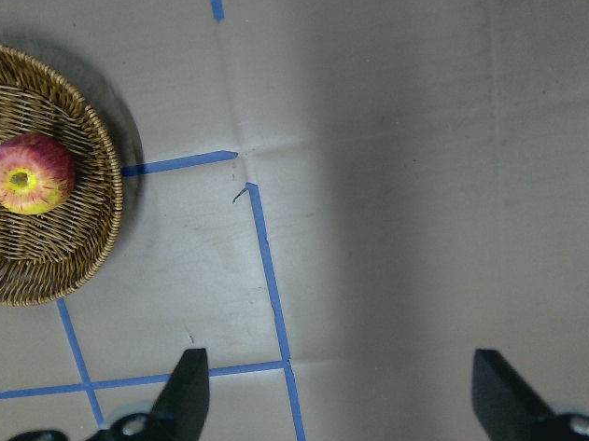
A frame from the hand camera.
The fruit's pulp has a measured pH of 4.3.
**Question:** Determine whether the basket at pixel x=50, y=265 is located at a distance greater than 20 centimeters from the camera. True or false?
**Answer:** True

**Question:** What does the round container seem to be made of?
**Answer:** Woven wicker.

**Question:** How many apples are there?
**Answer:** There is one apple.

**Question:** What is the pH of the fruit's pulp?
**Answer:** pH 4.3.

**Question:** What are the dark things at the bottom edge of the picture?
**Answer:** They look like the black fingers of a gripper.

